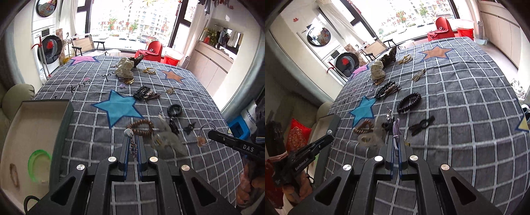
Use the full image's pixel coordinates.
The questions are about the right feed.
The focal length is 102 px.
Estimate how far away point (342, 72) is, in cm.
154.9
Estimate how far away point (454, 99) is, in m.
0.186
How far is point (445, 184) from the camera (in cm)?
4.4
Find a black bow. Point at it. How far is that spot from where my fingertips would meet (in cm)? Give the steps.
Where the fingertips would meet: at (395, 141), depth ≈ 12.9 cm
Black bow: at (421, 126), depth ≈ 19.1 cm
Forward = object depth - fingertip depth = 19.1 - 12.9 = 6.2 cm
Right of the fingertips ≈ 5.1 cm
Down from the fingertips ≈ -1.0 cm
Distance = sqrt(forward^2 + right^2 + down^2) = sqrt(6.2^2 + 5.1^2 + (-1.0)^2) = 8.1 cm
